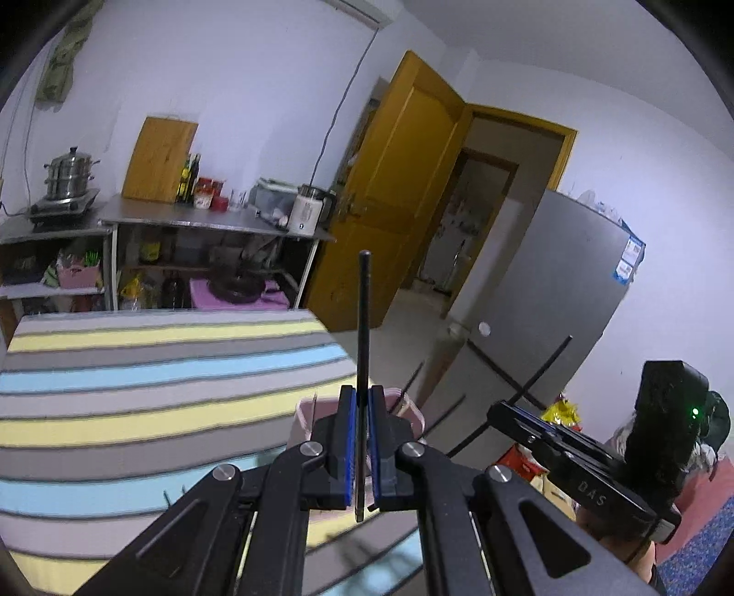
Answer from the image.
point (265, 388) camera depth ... 18.0 inches
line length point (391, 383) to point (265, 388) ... 55.9 inches
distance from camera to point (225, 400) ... 15.7 inches
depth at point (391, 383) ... 71.1 inches
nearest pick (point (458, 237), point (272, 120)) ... Point (272, 120)
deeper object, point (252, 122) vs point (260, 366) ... Point (252, 122)
